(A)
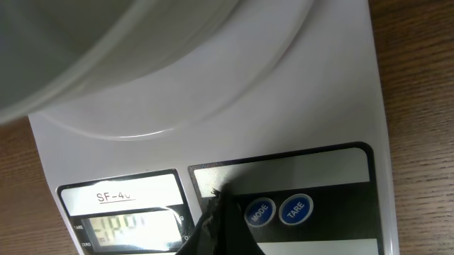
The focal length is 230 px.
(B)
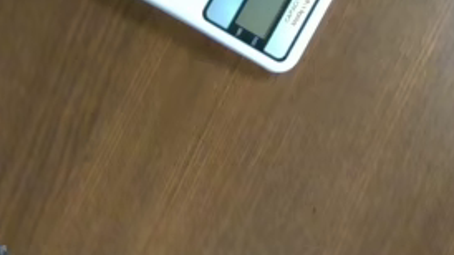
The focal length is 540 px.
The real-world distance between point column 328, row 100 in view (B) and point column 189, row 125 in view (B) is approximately 8.7 centimeters.
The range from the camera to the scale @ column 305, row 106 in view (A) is 7.9 centimeters.
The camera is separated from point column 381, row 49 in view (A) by 9.2 centimeters.
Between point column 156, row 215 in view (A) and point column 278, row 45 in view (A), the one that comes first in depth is point column 278, row 45 in view (A).
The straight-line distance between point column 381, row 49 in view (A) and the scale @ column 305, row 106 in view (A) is 4.4 centimeters.
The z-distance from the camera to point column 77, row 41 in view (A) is 9.3 centimeters.
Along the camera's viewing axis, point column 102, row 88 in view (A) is 9.5 centimeters out.
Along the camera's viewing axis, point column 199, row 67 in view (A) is 8.4 centimeters out.
